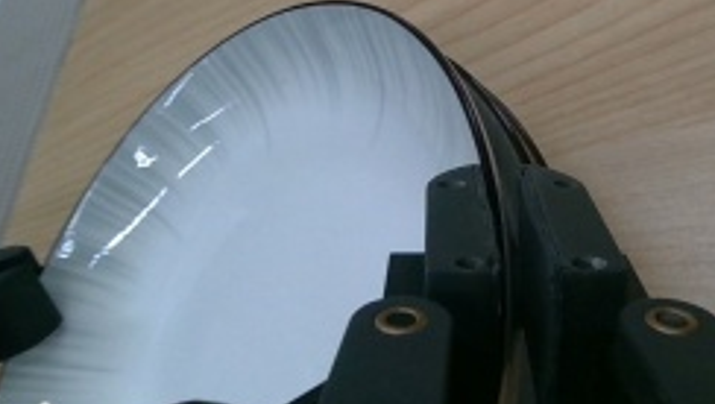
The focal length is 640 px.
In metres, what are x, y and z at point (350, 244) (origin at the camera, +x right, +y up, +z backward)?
(-0.001, -0.011, -0.174)

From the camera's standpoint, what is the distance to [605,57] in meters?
0.162

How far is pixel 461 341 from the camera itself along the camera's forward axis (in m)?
0.075

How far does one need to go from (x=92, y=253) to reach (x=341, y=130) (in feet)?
0.309

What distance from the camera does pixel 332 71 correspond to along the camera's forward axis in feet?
0.575

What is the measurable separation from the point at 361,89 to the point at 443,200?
0.085m

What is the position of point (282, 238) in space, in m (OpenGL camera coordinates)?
(-0.021, -0.011, -0.191)

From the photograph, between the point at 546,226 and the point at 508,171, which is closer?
the point at 546,226

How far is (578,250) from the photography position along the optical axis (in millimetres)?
74

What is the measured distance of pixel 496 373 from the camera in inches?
2.99

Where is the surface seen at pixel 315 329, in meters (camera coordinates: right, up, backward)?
(-0.011, -0.034, -0.173)

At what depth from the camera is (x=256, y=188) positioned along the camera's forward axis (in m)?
0.202

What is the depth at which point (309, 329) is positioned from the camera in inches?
6.87

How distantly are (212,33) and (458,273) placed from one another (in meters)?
0.256

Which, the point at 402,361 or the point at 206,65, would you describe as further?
the point at 206,65

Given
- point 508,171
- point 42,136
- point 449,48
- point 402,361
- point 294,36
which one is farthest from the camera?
point 42,136

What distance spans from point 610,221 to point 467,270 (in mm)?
85

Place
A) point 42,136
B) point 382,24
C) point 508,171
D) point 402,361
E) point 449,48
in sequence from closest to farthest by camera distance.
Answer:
point 402,361, point 508,171, point 382,24, point 449,48, point 42,136

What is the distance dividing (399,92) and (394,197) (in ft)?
0.090

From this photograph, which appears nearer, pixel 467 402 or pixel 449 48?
pixel 467 402

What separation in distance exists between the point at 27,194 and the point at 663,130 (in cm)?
33.1

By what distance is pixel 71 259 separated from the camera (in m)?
0.216

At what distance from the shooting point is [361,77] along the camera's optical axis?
0.169 meters
